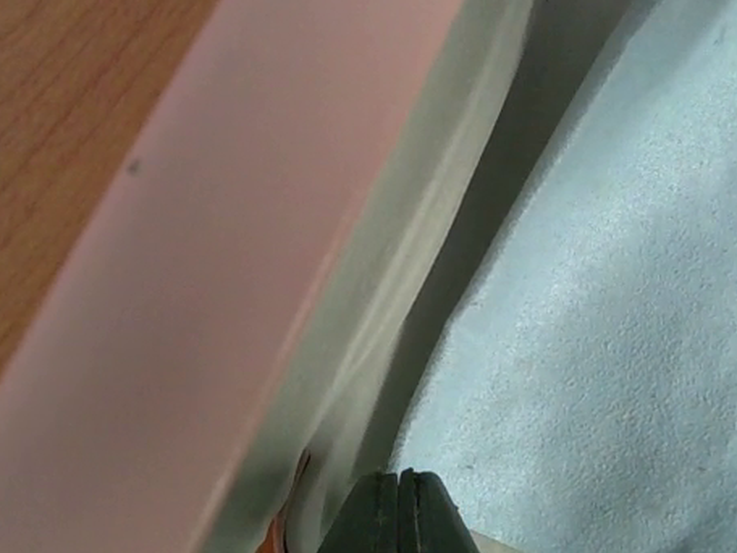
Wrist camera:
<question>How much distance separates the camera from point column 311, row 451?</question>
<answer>Around 4.0 in.</answer>
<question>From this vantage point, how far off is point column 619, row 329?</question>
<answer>Around 4.4 in.</answer>
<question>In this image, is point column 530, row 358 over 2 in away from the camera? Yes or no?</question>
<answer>Yes.</answer>
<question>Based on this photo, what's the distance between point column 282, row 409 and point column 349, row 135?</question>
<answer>Around 1.7 in.</answer>
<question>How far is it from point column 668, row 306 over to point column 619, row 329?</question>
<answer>Around 0.4 in.</answer>
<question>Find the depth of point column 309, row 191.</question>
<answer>Around 3.9 in.</answer>
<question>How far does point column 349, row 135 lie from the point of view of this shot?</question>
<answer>Around 4.0 in.</answer>
